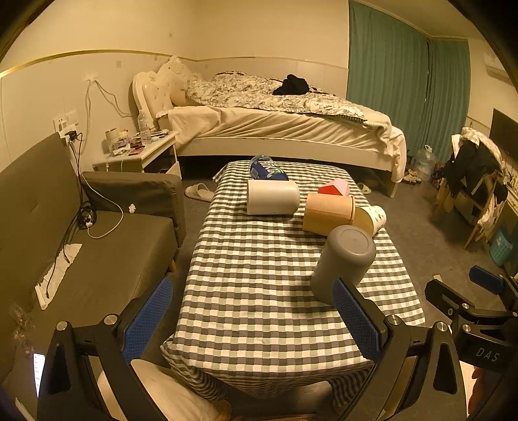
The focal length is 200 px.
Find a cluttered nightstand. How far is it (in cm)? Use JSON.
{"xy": [153, 155], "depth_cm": 98.1}
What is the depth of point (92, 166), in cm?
85.9
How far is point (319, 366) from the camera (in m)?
0.19
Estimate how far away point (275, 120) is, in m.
1.21
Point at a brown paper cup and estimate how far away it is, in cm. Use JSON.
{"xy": [326, 212], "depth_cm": 32.4}
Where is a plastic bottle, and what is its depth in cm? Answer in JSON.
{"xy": [142, 123], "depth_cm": 89.5}
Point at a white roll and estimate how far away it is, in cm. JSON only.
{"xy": [268, 196], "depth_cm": 37.4}
